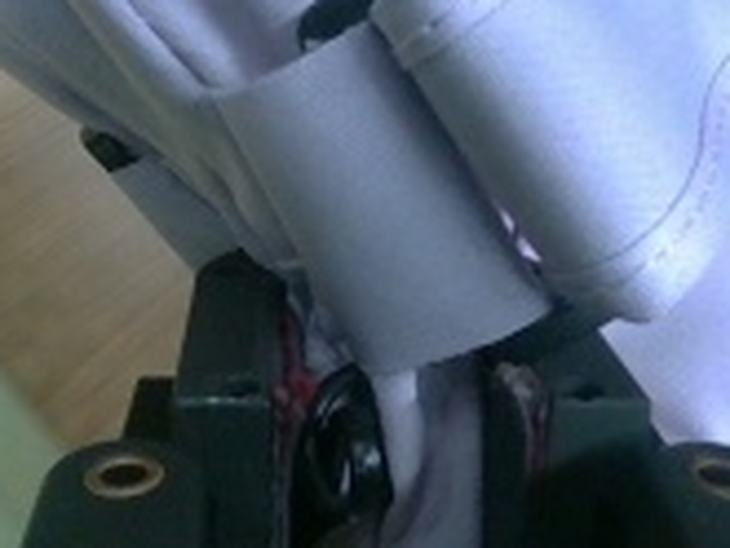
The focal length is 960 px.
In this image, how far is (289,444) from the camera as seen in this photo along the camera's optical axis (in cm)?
8.6

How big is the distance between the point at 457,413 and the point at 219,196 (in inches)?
1.21

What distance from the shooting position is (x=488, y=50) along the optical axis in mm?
73

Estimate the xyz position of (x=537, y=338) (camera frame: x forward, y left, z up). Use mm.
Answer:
(89, -15, -6)

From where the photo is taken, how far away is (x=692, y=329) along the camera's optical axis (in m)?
0.103

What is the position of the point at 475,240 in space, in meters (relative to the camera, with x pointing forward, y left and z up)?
(0.081, -0.009, 0.003)

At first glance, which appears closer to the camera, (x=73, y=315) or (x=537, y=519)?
(x=537, y=519)

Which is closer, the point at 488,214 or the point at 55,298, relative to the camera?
the point at 488,214

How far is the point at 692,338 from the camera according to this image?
0.103m

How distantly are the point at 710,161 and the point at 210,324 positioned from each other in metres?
0.045

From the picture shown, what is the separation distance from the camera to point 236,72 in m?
0.082

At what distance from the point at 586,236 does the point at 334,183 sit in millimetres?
20

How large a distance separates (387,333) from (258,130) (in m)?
0.021

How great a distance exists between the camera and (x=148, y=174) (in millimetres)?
104

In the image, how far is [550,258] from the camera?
79 mm

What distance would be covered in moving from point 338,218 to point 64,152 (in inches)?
7.63

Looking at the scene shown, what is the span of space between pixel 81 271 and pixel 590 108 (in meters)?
0.193

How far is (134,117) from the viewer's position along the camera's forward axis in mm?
92

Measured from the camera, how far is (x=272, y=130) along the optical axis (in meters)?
0.079

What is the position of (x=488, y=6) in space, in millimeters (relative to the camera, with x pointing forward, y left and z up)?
(73, -9, 20)

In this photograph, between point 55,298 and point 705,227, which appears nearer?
point 705,227
